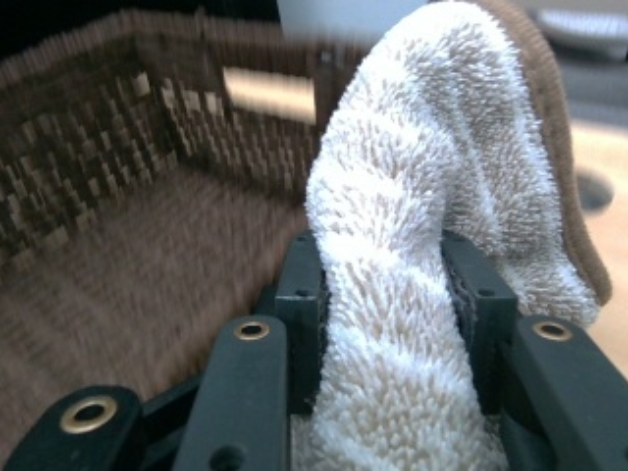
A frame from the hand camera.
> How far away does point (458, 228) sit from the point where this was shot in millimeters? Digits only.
108
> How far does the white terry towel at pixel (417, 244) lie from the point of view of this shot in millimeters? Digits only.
88
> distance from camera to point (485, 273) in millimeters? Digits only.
83
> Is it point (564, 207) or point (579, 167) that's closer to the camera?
point (564, 207)
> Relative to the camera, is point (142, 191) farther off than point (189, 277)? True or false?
true
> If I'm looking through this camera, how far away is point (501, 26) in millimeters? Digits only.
88
